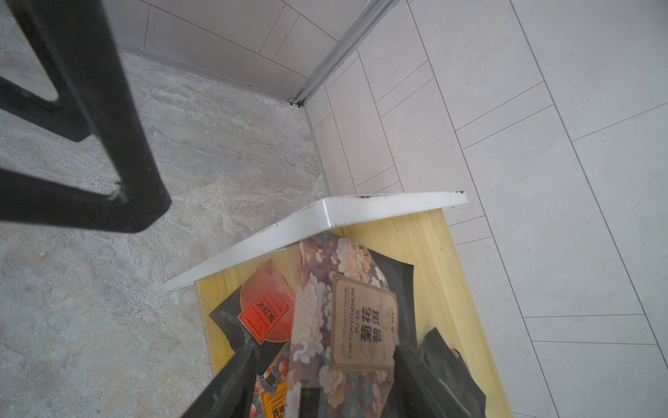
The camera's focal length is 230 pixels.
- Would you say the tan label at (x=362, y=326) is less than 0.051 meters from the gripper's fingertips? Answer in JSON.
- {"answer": true}
